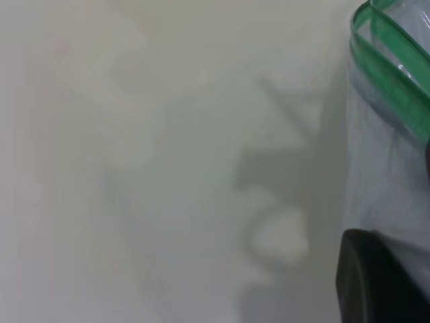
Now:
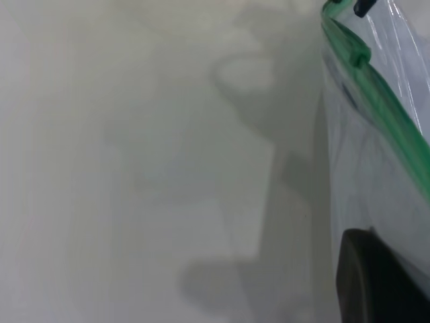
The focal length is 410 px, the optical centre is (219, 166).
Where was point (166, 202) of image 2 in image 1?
out of view
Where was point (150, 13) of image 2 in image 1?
[114, 129]
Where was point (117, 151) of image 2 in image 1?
[105, 309]
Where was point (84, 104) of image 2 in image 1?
[57, 257]
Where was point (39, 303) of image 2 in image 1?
out of view
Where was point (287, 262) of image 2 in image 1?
out of view
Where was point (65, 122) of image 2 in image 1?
[39, 284]
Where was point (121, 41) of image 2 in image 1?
[87, 170]
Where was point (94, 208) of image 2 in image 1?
out of view
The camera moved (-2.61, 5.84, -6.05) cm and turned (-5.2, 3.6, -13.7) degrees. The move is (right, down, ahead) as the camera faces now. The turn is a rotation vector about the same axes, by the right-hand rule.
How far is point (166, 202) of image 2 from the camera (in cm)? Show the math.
Match in image 1: out of view, so can't triangulate
Estimated depth ≈ 31.7 cm
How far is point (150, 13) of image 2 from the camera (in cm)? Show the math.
Match in image 1: (114, 129)
Lens distortion: small
Without the rotation = (114, 129) rotated by (5.2, -3.6, 13.7) degrees = (101, 63)
Parallax in y = 63 − 13 = 50 px
Pixels from centre = 63 − 166 = -103 px
Depth = (focal length × move down − pixels from centre × move ahead) / parallax = (410 × 5.84 − (-103) × (-6.05)) / 50 = (2394.4 − 623.15) / 50 = 1771.25 / 50 = 35.4 cm
